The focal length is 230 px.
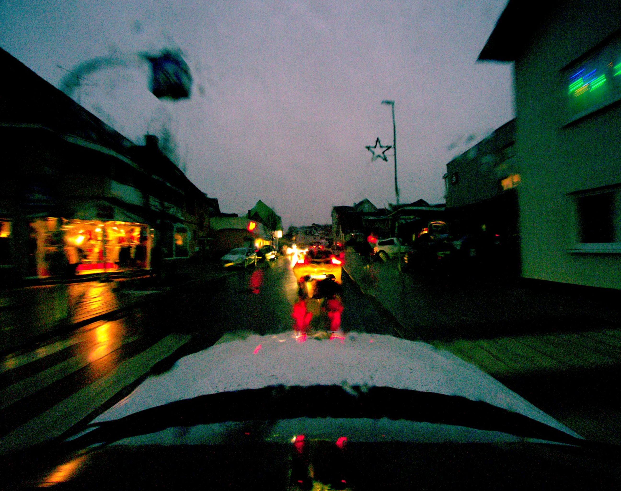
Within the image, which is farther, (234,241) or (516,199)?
(234,241)

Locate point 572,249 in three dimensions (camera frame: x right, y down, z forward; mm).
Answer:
(5577, 124, 5032)

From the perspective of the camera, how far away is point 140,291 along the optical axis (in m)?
8.25

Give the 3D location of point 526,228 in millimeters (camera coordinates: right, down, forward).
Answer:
(5520, -394, 6067)

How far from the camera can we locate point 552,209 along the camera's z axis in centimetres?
542

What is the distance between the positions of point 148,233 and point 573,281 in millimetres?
17196

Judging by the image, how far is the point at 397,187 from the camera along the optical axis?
1135 cm

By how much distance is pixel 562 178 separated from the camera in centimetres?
520

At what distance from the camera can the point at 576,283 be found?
5.02m

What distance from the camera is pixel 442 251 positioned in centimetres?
1003

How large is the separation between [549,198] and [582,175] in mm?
736

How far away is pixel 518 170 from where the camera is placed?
20.4 feet

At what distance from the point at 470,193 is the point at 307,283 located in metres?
26.8

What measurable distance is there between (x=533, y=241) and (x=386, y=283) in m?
4.15

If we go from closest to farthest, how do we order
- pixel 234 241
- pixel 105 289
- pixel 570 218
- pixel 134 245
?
pixel 570 218
pixel 105 289
pixel 134 245
pixel 234 241

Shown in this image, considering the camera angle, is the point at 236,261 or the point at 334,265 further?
the point at 236,261

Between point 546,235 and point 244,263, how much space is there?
15244 millimetres

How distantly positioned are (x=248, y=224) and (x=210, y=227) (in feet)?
15.1

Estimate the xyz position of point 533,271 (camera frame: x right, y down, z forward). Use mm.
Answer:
(5587, 701, 5943)

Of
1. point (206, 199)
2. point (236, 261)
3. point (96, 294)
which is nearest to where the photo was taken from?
point (96, 294)

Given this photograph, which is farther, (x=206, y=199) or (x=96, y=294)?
(x=206, y=199)

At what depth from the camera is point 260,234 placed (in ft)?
113

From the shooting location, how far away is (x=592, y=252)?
471 cm
